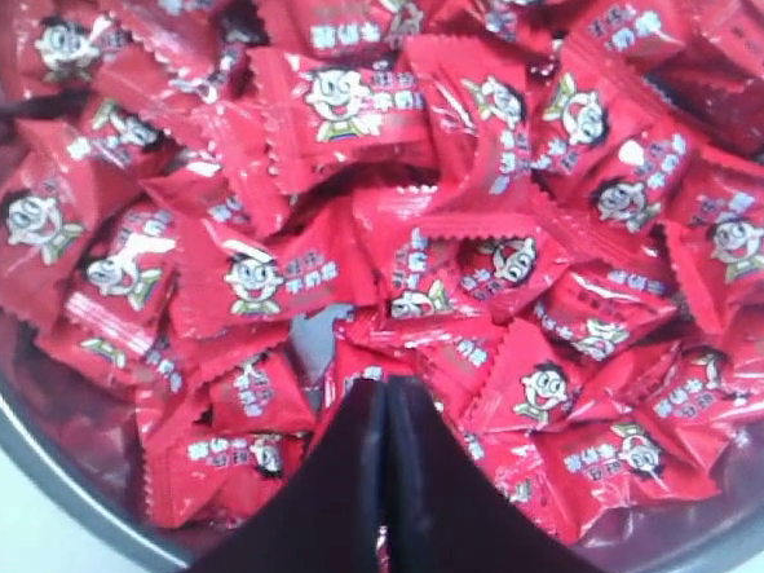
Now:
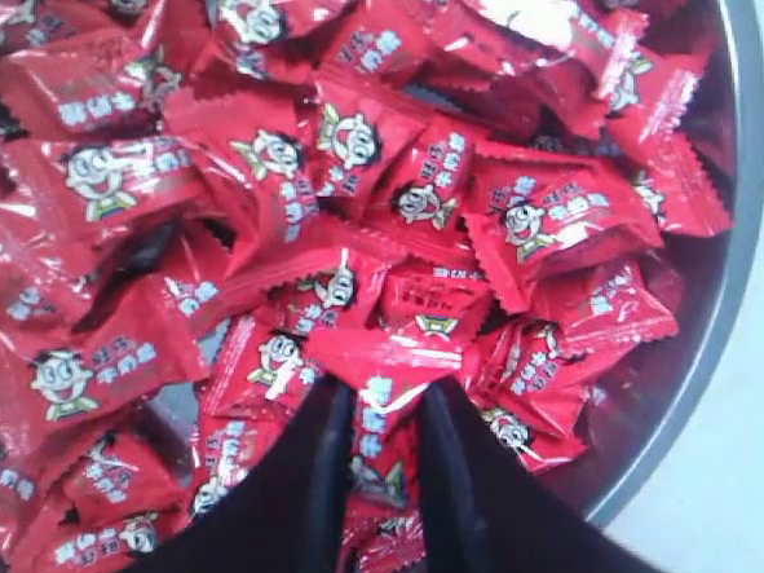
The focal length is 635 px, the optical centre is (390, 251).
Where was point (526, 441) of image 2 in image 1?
[657, 468]
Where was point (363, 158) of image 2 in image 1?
[589, 137]
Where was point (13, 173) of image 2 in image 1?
[257, 79]
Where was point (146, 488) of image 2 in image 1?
[281, 409]
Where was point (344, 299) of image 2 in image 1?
[517, 276]
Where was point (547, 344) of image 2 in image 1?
[706, 373]
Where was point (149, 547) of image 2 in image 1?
[274, 467]
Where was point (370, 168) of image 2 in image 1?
[593, 149]
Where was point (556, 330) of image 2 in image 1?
[721, 361]
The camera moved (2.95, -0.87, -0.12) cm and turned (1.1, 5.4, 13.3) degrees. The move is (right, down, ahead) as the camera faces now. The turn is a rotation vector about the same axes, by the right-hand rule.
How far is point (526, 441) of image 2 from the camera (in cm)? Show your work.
Same point in image 1: (657, 468)
Lens distortion: small
Without the rotation = (657, 468) rotated by (-1.1, -5.4, -13.3) degrees = (633, 415)
Parallax in x = 633 - 526 = 107 px
Pixels from centre = 633 - 390 = 243 px
Depth = (focal length * move right - pixels from centre * move ahead) / parallax = (635 * 2.95 - 243 * (-0.12)) / 107 = (1873.25 - (-29.16)) / 107 = 1902.41 / 107 = 17.8 cm
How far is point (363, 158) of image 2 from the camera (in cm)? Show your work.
Same point in image 1: (589, 137)
Lens distortion: small
Without the rotation = (589, 137) rotated by (-1.1, -5.4, -13.3) degrees = (496, 117)
Parallax in x = 496 - 363 = 133 px
Pixels from centre = 496 - 390 = 106 px
Depth = (focal length * move right - pixels from centre * move ahead) / parallax = (635 * 2.95 - 106 * (-0.12)) / 133 = (1873.25 - (-12.72)) / 133 = 1885.97 / 133 = 14.2 cm
